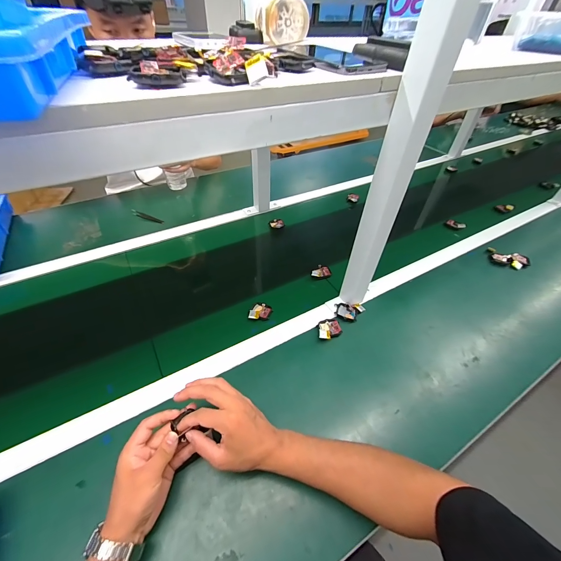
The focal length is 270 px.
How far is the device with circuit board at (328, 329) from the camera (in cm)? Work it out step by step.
Endpoints: (318, 329), (341, 329)
Physical span ~ 4.8 cm
Span in pixels = 341 - 318 = 23 px
Distance from the camera = focal length * physical span / span in pixels = 270 * 4.8 / 23 = 56.3 cm
